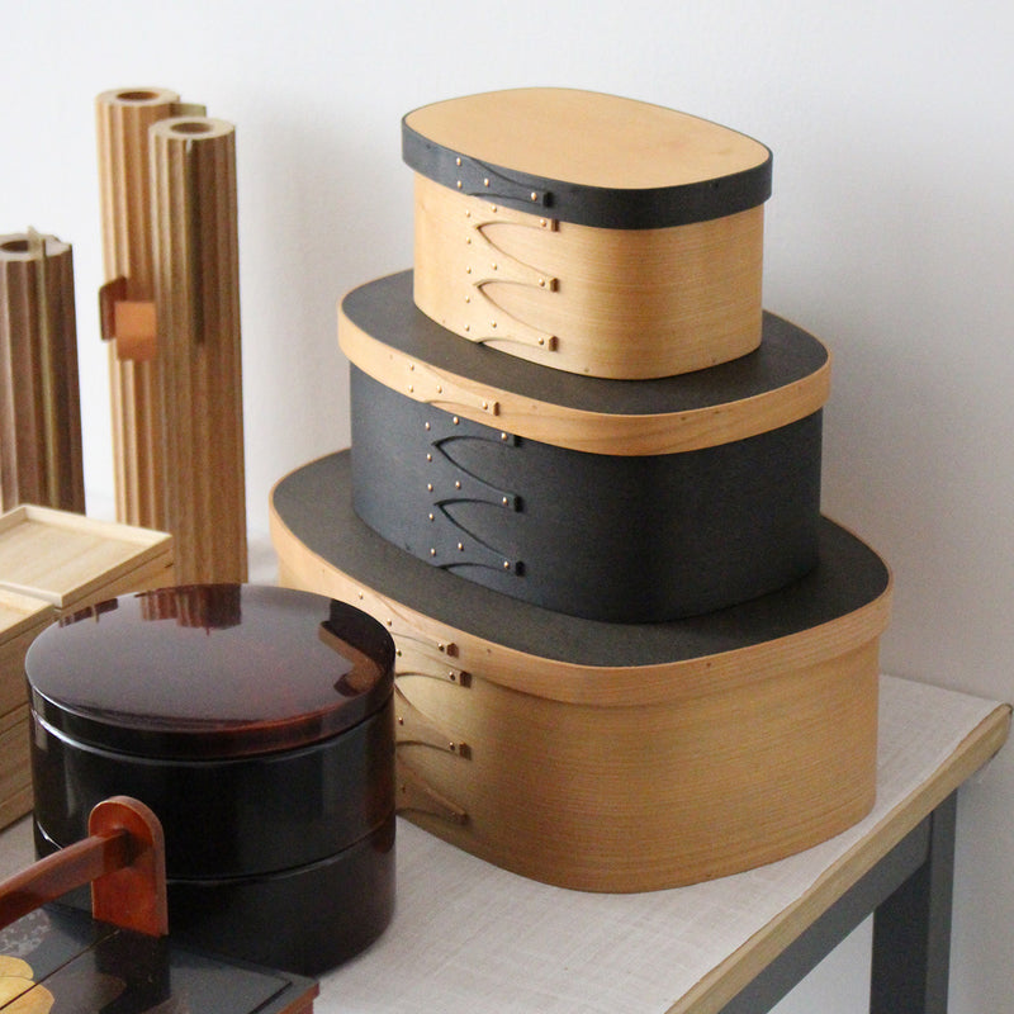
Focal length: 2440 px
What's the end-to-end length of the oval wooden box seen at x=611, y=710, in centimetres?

26.8 cm

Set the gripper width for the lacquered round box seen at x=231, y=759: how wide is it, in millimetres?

159 mm

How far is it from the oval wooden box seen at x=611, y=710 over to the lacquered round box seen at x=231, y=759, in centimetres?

17.2 cm

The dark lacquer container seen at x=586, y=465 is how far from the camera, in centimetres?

102.5 cm

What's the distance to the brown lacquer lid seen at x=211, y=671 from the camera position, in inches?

38.0 in

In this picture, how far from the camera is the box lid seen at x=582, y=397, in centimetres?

103.1 cm

